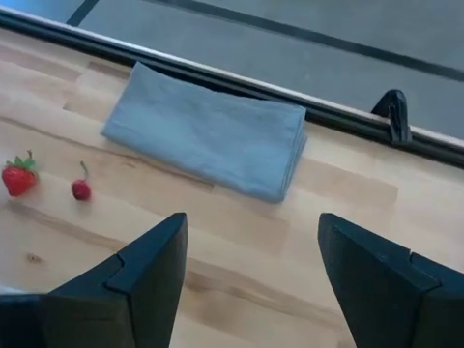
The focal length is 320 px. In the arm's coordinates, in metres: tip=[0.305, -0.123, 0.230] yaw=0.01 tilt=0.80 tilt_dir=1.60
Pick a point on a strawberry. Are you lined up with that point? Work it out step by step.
Strawberry: pixel (16, 176)
Going straight down, the gripper lands at: (246, 288)
Offset right in the picture ~ -0.256 m
Offset up in the picture ~ 0.117 m
Picture right, in the arm's axes = (cos(yaw), sin(yaw)) = (cos(0.01), sin(0.01)) = (1.000, 0.010)
Picture up, in the arm's axes = (-sin(yaw), cos(yaw)) = (-0.010, 1.000)
Move = offset right * picture right + offset up * picture up = -0.256 * (1.000, 0.010) + 0.117 * (-0.010, 1.000) = (-0.257, 0.114) m
Goal = tip + move = (0.305, -0.123) + (-0.257, 0.114) = (0.048, -0.009) m
Distance to move = sqrt((-0.257)**2 + 0.114**2) = 0.281 m
Lined up (within 0.02 m)? 0.281 >= 0.02, so no
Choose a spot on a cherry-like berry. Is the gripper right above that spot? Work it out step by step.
Cherry-like berry: pixel (80, 189)
Going straight down, the gripper lands at: (246, 288)
Offset right in the picture ~ -0.187 m
Offset up in the picture ~ 0.105 m
Picture right, in the arm's axes = (cos(yaw), sin(yaw)) = (cos(0.01), sin(0.01)) = (1.000, 0.010)
Picture up, in the arm's axes = (-sin(yaw), cos(yaw)) = (-0.010, 1.000)
Move = offset right * picture right + offset up * picture up = -0.187 * (1.000, 0.010) + 0.105 * (-0.010, 1.000) = (-0.188, 0.103) m
Goal = tip + move = (0.305, -0.123) + (-0.188, 0.103) = (0.117, -0.020) m
Distance to move = sqrt((-0.188)**2 + 0.103**2) = 0.214 m
Lined up (within 0.02 m)? 0.214 >= 0.02, so no
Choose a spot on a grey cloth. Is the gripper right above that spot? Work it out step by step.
Grey cloth: pixel (206, 130)
Going straight down, the gripper lands at: (246, 288)
Offset right in the picture ~ -0.048 m
Offset up in the picture ~ 0.192 m
Picture right, in the arm's axes = (cos(yaw), sin(yaw)) = (cos(0.01), sin(0.01)) = (1.000, 0.010)
Picture up, in the arm's axes = (-sin(yaw), cos(yaw)) = (-0.010, 1.000)
Move = offset right * picture right + offset up * picture up = -0.048 * (1.000, 0.010) + 0.192 * (-0.010, 1.000) = (-0.050, 0.192) m
Goal = tip + move = (0.305, -0.123) + (-0.050, 0.192) = (0.255, 0.069) m
Distance to move = sqrt((-0.050)**2 + 0.192**2) = 0.198 m
Lined up (within 0.02 m)? 0.198 >= 0.02, so no
